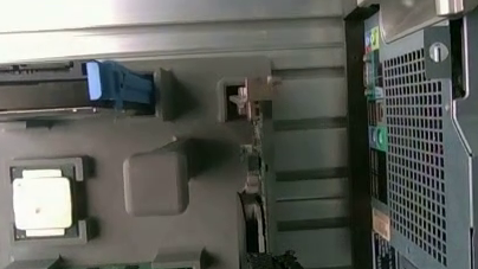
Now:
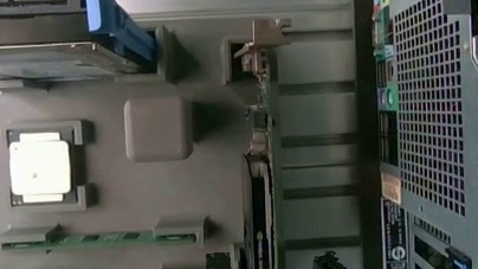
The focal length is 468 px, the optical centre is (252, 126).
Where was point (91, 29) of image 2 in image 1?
[92, 97]
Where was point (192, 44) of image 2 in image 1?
[189, 82]
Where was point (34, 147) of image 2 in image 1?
[37, 184]
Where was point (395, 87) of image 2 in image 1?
[385, 129]
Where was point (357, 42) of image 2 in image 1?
[349, 80]
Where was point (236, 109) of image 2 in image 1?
[232, 145]
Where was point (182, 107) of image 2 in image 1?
[178, 165]
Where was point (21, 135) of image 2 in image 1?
[24, 172]
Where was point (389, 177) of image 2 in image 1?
[380, 213]
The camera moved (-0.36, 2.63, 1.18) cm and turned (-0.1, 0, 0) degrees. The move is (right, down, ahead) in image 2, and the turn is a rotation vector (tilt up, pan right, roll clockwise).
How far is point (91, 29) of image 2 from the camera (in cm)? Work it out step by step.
In image 1: (92, 97)
Lens distortion: small
With the camera's turn undone = (92, 97) rotated by (0.1, 0, 0) degrees = (92, 96)
Parallax in y = 96 - 29 = 67 px
Pixels from centre = 96 - 126 = -30 px
Depth = (focal length * move down - pixels from centre * move ahead) / parallax = (468 * 2.63 - (-30) * 1.18) / 67 = (1230.84 - (-35.4)) / 67 = 1266.24 / 67 = 18.9 cm
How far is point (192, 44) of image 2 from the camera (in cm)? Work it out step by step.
In image 1: (189, 82)
Lens distortion: small
With the camera's turn undone = (189, 82) rotated by (0.1, 0, 0) degrees = (189, 81)
Parallax in y = 81 - 44 = 37 px
Pixels from centre = 81 - 126 = -45 px
Depth = (focal length * move down - pixels from centre * move ahead) / parallax = (468 * 2.63 - (-45) * 1.18) / 37 = (1230.84 - (-53.1)) / 37 = 1283.94 / 37 = 34.7 cm
